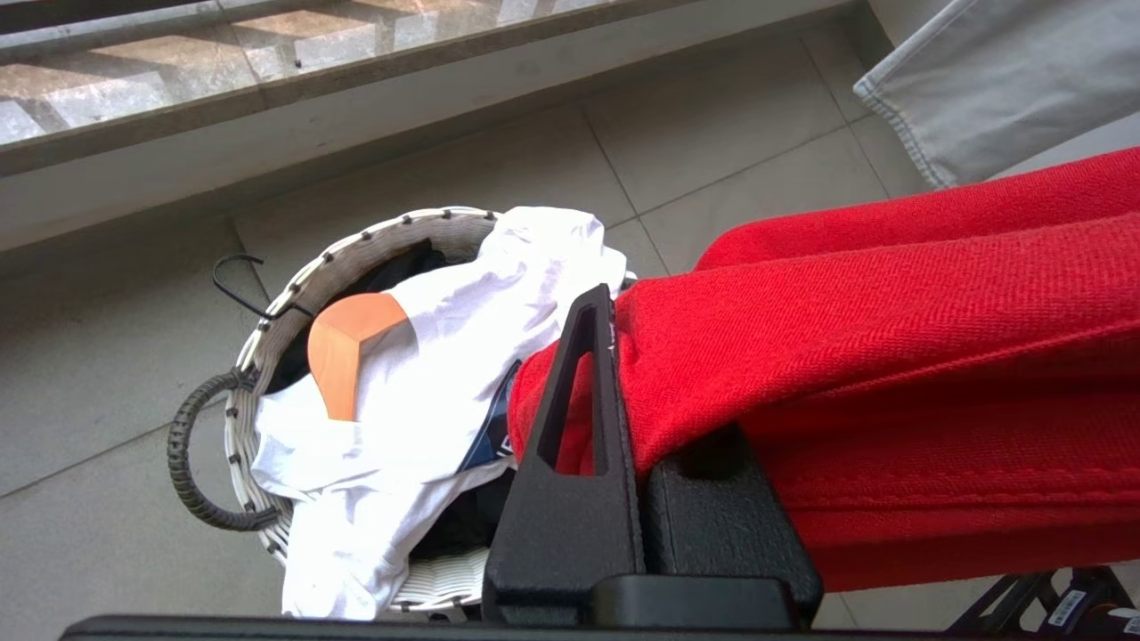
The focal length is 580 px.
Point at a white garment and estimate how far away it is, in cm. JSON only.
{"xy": [427, 375], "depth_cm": 52.2}
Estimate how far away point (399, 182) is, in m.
0.861
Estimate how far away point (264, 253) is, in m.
0.769
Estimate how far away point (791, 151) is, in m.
1.200
